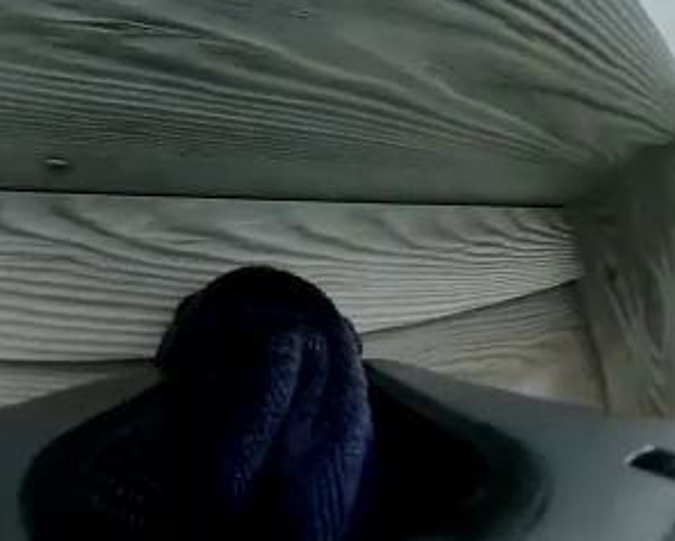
(1) What's the distance to the dark cloth at x=270, y=366 from the camera position?
Solution: ~85 millimetres
(2) Distance from camera: which is greater, the spot at pixel x=594, y=181 or the shelf at x=19, y=265?
Solution: The spot at pixel x=594, y=181
(3) I need the actual distance from the shelf at x=19, y=265 to the dark cloth at x=270, y=366, not the on-screen one.
Solution: ~77 millimetres
(4) Depth of the spot at pixel x=94, y=352 from the viewer?
Solution: ~86 millimetres
(5) Relative to the spot at pixel x=290, y=382, how far back does the spot at pixel x=204, y=192 sit?
Solution: ~22 millimetres
(6) Next, the distance between the spot at pixel x=37, y=190 and the spot at pixel x=94, y=352.
Solution: ~53 millimetres
(7) how far is the spot at pixel x=594, y=181 from the spot at pixel x=302, y=453 in real life
Solution: ~228 millimetres
